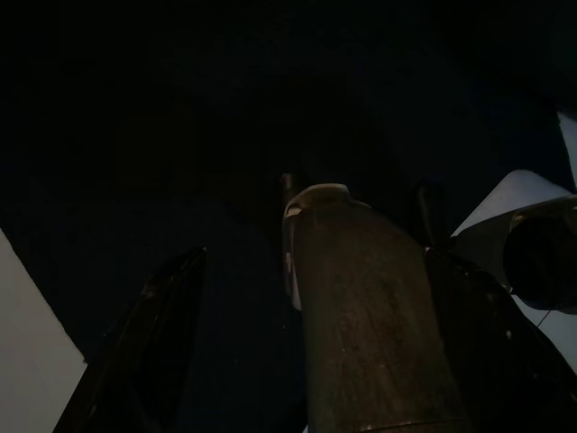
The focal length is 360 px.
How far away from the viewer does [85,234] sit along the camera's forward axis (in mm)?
539

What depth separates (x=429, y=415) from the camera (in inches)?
3.54

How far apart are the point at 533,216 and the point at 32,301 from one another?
622 millimetres

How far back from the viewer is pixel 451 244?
471 millimetres

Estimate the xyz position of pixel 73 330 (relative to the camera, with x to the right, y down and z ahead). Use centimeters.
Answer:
(-31.9, 16.7, 53.0)

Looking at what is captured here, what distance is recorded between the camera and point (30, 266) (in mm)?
525

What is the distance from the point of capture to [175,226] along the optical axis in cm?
56.1

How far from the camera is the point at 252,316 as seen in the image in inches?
23.04

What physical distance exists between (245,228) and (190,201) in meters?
0.095

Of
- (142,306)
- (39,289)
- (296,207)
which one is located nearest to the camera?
(142,306)

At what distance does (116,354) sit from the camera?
2.63 inches

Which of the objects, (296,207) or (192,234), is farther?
(192,234)

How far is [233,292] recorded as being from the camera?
57.8 centimetres

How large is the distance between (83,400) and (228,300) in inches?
20.80

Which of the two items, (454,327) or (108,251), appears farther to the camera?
(108,251)

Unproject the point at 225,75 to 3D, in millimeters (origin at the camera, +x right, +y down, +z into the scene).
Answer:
(-100, -222, 566)

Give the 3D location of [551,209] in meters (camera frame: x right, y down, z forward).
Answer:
(0.209, -0.006, 0.288)

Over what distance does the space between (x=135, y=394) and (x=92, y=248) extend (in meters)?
0.547

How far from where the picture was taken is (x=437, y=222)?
568 millimetres

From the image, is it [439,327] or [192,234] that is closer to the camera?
[439,327]

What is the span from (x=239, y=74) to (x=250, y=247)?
0.274 m

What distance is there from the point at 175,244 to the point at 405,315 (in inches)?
19.41

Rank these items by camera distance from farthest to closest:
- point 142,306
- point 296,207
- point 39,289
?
point 39,289 > point 296,207 > point 142,306
